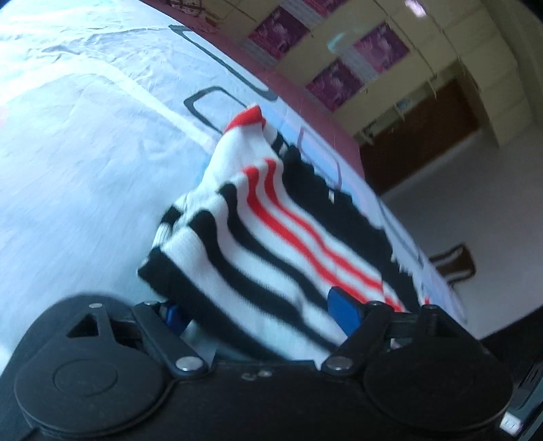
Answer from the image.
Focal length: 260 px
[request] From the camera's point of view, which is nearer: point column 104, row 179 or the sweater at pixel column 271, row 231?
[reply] Point column 104, row 179.
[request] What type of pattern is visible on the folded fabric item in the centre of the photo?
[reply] Stripes
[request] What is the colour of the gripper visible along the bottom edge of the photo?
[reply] The gripper is black.
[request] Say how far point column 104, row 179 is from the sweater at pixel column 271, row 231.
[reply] 12.6 centimeters.
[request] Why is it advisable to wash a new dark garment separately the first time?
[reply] Loose dye from the garment may bleed and stain other items.
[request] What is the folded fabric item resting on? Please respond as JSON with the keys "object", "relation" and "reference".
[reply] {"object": "folded fabric item", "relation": "on", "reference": "pale surface with dark line markings"}
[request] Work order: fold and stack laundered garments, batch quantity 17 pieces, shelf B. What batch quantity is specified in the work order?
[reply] 17 pieces
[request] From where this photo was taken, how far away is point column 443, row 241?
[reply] 229.0 centimeters.
